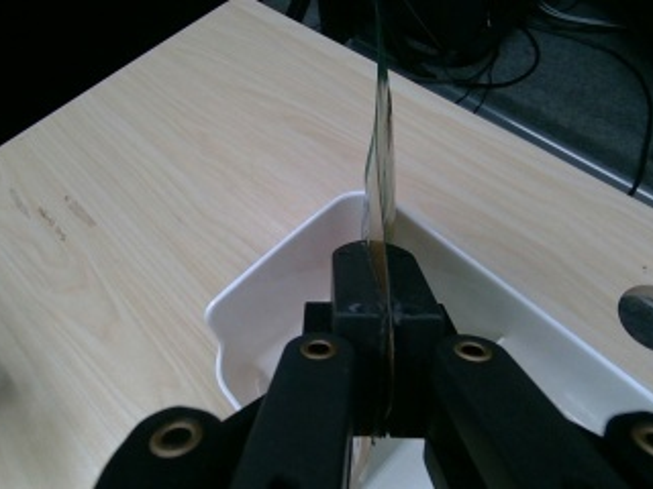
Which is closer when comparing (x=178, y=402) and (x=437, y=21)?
(x=178, y=402)

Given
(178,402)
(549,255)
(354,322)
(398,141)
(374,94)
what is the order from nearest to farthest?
(354,322)
(178,402)
(549,255)
(398,141)
(374,94)

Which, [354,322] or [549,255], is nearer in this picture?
[354,322]

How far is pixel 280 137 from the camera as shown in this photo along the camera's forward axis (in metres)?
0.418

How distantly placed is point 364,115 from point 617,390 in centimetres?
30.5

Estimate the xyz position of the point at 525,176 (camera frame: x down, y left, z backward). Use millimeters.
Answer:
(-57, -167, -372)

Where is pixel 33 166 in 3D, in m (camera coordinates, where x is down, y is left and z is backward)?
(-0.077, 0.287, -0.430)

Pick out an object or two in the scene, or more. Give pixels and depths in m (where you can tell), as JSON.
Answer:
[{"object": "packet", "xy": [382, 161]}, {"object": "white tray", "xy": [260, 292], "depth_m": 0.268}]

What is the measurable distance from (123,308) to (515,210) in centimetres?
31.9

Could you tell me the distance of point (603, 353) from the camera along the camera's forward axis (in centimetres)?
29.5

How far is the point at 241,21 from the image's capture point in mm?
514

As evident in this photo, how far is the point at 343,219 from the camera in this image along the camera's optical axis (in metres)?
0.282

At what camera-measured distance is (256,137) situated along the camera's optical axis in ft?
1.380

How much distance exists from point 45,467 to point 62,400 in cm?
4.3

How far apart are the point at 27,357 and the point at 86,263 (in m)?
0.082

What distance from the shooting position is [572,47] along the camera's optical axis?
1.372 m

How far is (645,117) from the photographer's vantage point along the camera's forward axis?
1.210 metres

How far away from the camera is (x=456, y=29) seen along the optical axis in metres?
1.280
